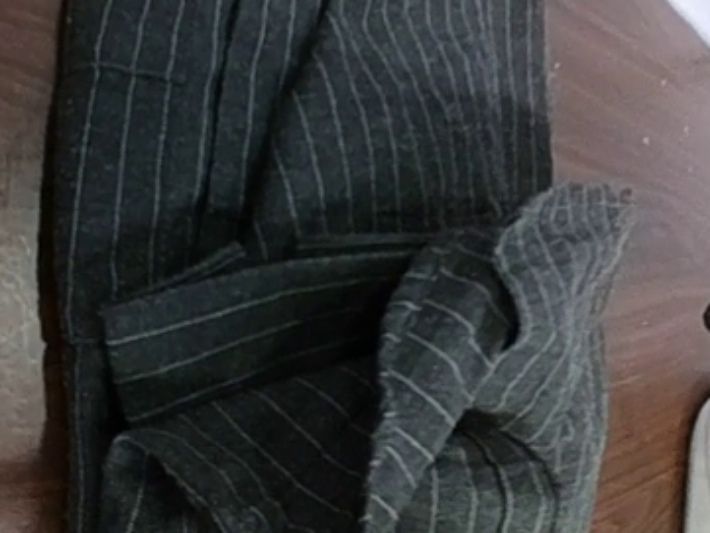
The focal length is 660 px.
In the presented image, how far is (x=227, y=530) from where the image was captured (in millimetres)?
135

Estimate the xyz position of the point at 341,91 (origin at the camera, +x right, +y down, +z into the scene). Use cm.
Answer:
(-0.5, -6.0, 22.0)

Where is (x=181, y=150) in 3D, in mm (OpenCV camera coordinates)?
(-51, -34, 187)

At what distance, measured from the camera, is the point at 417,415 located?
16.9 cm

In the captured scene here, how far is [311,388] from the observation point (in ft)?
0.589

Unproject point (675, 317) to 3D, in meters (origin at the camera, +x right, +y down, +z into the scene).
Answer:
(0.249, 0.042, 0.474)

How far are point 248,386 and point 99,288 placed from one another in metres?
0.049

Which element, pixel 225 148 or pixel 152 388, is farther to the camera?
pixel 225 148

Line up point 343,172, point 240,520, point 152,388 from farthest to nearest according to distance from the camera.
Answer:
point 343,172 → point 152,388 → point 240,520

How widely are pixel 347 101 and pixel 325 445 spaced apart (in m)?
0.117

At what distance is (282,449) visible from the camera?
0.161 metres

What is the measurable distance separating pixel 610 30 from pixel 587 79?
7.5 cm

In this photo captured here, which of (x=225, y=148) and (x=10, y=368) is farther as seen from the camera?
(x=225, y=148)

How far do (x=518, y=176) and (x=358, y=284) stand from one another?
0.412 feet

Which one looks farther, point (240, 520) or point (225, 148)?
point (225, 148)

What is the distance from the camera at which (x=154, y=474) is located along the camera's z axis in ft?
0.489

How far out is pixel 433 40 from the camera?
0.838 feet

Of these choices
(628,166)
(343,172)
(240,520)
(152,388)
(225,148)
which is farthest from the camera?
(628,166)

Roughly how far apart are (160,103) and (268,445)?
100 mm

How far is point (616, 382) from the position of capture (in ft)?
1.282

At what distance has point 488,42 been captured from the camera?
28.2 centimetres

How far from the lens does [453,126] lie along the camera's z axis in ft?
0.837

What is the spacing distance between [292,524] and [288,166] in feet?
0.359
